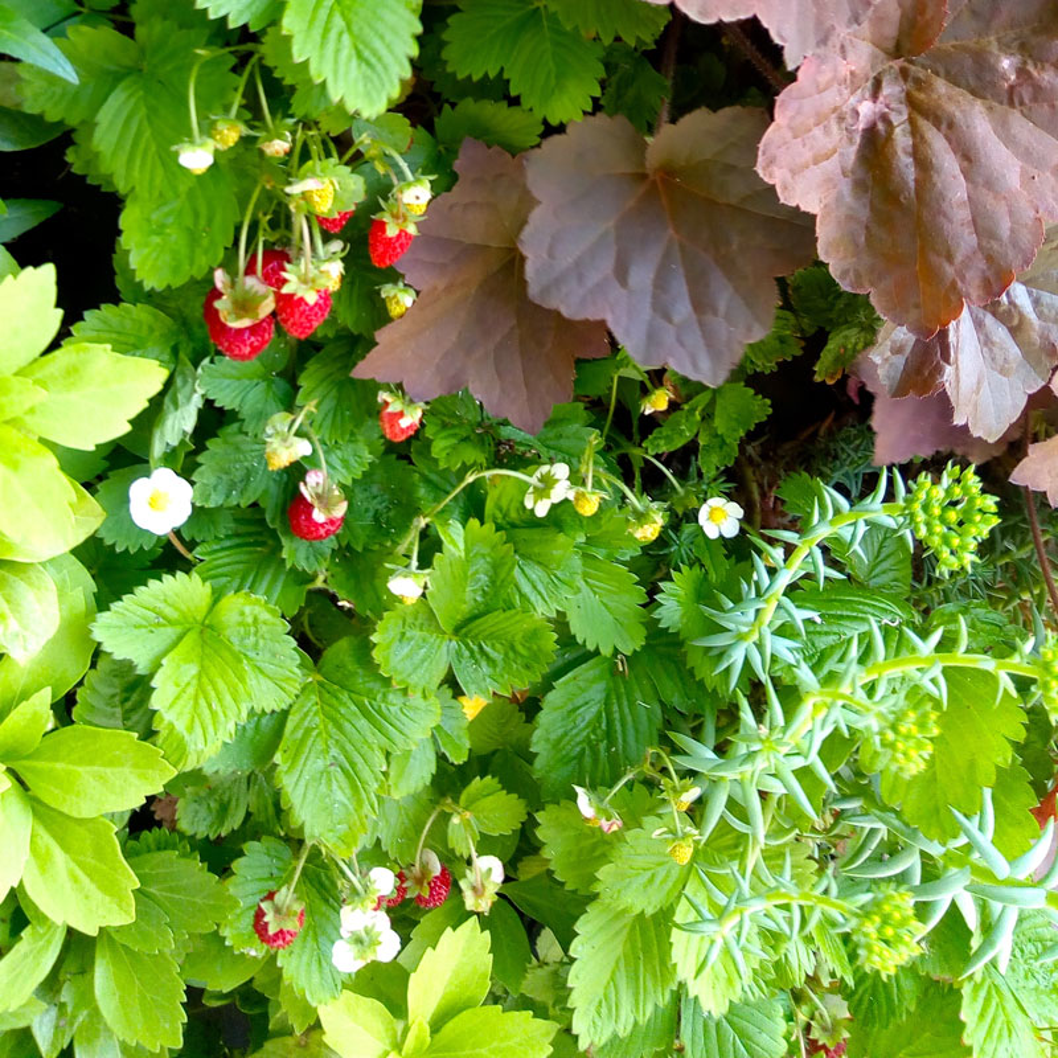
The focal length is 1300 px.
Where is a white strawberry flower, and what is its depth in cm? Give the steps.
Position in the image: (160, 501)
Endpoints: (139, 527), (180, 476)
Span in pixels = √((180 - 139)² + (527 - 476)²) = 65 px
Actual span ≈ 1.5 cm
Distance from the camera = focal length · actual span / span in pixels = 1300 · 1.5 / 65 = 30.0 cm
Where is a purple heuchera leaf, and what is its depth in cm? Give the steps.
Position in the image: (663, 237)
Endpoints: (528, 165), (774, 295)
Span in pixels = √((774 - 528)² + (295 - 165)²) = 278 px
Actual span ≈ 6.4 cm
Distance from the camera = focal length · actual span / span in pixels = 1300 · 6.4 / 278 = 29.9 cm
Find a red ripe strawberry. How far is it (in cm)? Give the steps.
Position in the image: (236, 335)
Endpoints: (203, 311), (263, 348)
Span in pixels = √((263 - 203)² + (348 - 311)²) = 70 px
Actual span ≈ 1.6 cm
Distance from the camera = focal length · actual span / span in pixels = 1300 · 1.6 / 70 = 29.7 cm
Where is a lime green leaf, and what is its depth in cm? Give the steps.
Position in the image: (345, 742)
Endpoints: (316, 837), (364, 639)
Span in pixels = √((364 - 316)² + (837 - 639)²) = 204 px
Actual span ≈ 5.1 cm
Distance from the camera = focal length · actual span / span in pixels = 1300 · 5.1 / 204 = 32.5 cm
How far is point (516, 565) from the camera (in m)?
0.340
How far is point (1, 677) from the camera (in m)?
0.299
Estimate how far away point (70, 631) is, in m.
0.307
